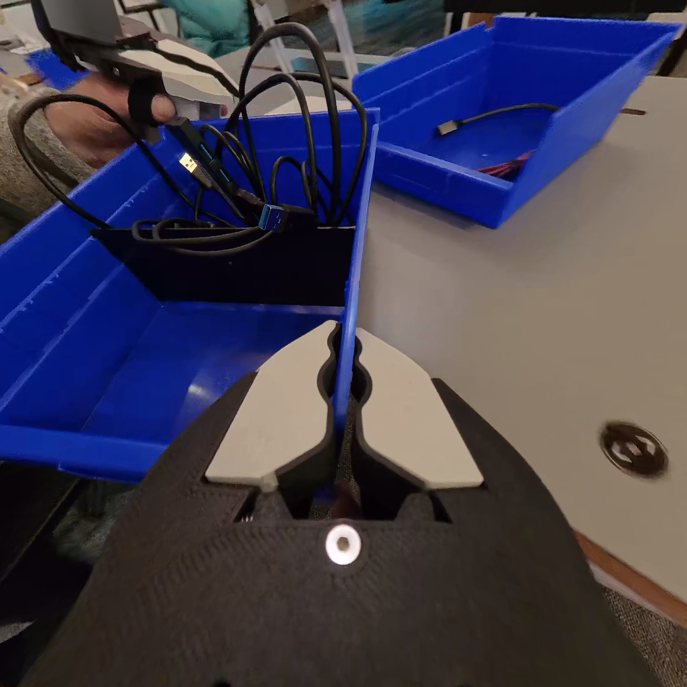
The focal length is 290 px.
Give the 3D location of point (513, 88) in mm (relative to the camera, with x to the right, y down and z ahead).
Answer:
(250, -374, 424)

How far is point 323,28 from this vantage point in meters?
4.212

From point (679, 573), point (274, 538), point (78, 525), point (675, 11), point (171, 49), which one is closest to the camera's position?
point (274, 538)

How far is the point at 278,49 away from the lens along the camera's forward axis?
0.471 metres

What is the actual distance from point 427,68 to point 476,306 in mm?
334

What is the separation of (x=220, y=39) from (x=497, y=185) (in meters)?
1.936

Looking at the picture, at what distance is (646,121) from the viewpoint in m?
0.398

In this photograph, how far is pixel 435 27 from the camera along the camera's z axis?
379.9cm

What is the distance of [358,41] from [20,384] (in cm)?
546.0

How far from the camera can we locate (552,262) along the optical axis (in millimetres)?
268

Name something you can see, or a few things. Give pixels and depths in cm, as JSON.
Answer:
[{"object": "black divider", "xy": [238, 267], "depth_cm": 22.3}, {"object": "large bin", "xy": [93, 353], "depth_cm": 21.0}]

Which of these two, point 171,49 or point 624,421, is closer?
point 624,421

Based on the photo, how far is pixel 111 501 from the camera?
0.316 metres

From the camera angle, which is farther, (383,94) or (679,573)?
(383,94)

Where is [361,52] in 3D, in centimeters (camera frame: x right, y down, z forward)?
(23.2, -366.4, 362.4)

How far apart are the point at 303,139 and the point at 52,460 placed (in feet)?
0.966

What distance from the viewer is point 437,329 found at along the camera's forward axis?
0.239 m

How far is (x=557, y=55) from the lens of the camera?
0.373m
